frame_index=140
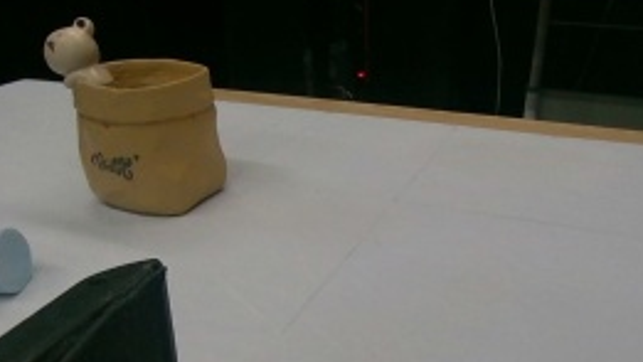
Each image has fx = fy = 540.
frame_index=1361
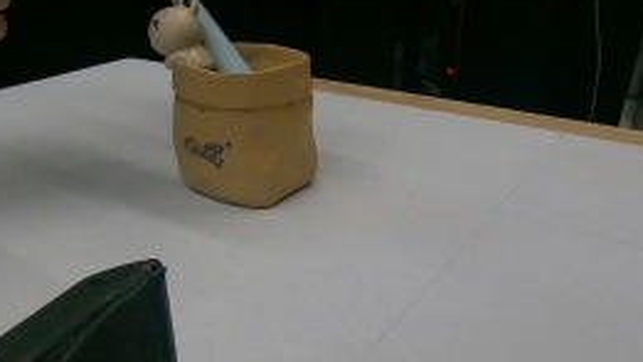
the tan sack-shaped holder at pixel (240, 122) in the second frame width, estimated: 7.7 centimetres
